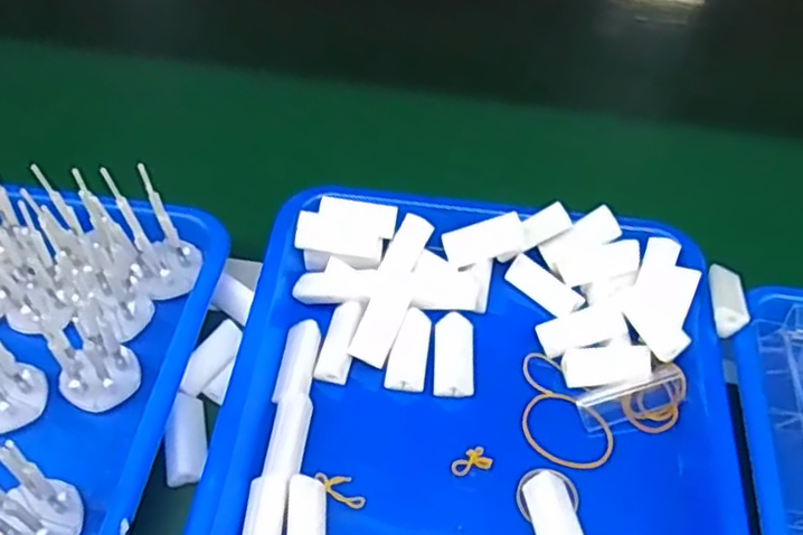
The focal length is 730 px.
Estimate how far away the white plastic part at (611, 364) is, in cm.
39.4
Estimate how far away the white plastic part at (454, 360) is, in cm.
39.7
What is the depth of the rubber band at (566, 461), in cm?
38.0
